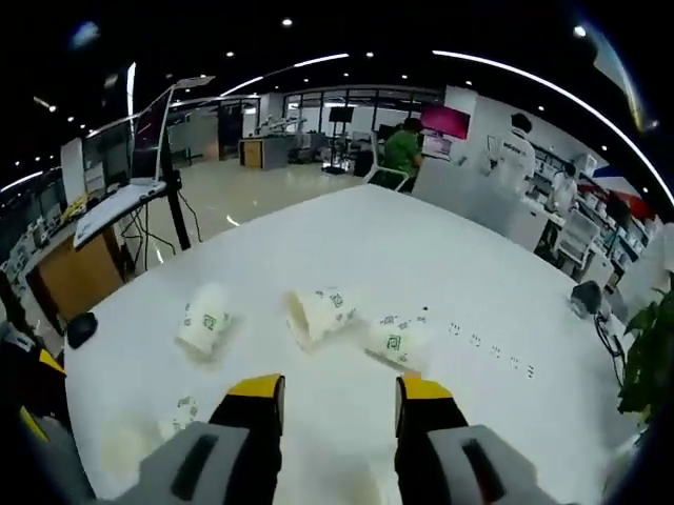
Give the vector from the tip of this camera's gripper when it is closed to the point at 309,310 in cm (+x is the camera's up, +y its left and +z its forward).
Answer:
(0.9, 4.4, 11.2)

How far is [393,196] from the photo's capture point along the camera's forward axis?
0.827 m

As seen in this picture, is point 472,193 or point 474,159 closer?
point 472,193

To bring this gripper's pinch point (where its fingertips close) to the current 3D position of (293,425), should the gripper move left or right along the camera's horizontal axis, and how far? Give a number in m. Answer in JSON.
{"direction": "left", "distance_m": 0.059}

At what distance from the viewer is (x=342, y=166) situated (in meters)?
4.261

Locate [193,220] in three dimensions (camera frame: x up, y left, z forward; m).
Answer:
(0.591, 1.761, 2.223)

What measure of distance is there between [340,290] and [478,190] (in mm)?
760

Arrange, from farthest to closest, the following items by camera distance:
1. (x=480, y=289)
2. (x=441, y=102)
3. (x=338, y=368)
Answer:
(x=441, y=102)
(x=480, y=289)
(x=338, y=368)

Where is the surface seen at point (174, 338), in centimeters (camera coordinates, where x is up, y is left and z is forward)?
(-10.3, 24.3, 25.0)

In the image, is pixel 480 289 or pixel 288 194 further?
pixel 288 194

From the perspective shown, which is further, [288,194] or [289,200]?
[288,194]

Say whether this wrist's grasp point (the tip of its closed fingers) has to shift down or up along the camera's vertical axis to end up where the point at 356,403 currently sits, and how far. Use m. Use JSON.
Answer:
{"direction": "down", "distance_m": 0.097}

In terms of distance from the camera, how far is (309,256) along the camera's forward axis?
0.442 metres

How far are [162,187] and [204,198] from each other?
122.44 inches

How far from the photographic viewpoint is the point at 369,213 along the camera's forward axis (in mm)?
654

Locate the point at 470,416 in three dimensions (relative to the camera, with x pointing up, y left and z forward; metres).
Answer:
(-0.184, -0.165, 0.195)

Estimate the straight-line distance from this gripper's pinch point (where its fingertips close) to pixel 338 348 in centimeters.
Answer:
15.9

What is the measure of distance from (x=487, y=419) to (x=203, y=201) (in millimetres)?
3556

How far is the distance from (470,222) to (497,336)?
54.7cm

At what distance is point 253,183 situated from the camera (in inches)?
133.49

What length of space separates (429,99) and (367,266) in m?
4.989

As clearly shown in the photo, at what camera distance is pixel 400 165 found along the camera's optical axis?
5.741 feet

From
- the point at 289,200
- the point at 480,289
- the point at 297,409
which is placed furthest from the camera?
the point at 289,200

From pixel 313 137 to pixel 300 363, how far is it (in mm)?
5441

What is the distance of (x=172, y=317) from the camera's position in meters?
0.279

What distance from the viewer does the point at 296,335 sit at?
289mm

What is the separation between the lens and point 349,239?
509 millimetres
